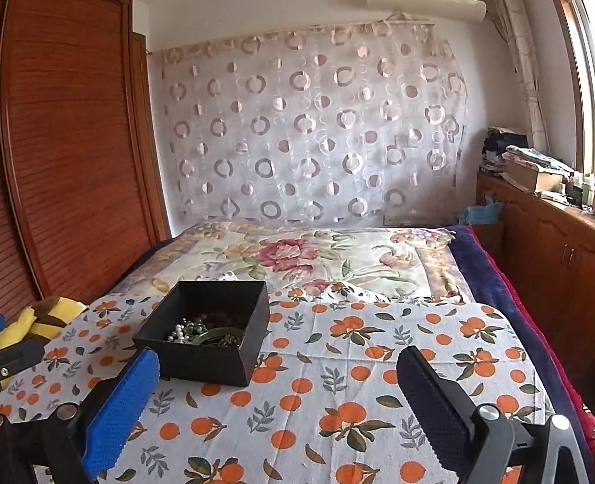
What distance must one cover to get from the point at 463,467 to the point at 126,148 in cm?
148.0

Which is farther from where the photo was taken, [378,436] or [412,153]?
[412,153]

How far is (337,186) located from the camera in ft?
6.990

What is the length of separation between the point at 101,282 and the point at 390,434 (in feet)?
3.870

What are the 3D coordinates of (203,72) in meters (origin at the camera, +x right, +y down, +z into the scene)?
(-0.688, -1.324, 1.921)

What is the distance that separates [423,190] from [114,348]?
2.118 meters

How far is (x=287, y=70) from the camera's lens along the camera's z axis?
186.0 cm

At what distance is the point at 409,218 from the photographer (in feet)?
6.913

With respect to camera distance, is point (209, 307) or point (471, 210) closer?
point (209, 307)

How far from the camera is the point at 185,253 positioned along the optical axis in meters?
1.221

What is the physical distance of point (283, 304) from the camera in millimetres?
413

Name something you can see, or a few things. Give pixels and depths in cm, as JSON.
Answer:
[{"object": "open black box", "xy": [203, 364], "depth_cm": 26.6}, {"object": "yellow striped plush toy", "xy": [45, 314], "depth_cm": 48.5}]

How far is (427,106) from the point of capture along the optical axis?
179.1cm

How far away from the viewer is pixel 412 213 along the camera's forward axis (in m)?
2.087

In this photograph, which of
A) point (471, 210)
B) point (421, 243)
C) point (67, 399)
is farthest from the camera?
point (471, 210)

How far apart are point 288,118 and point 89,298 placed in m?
1.707

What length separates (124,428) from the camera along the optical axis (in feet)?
0.219

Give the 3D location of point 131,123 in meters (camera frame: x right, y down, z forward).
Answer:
(-0.773, -0.583, 1.161)
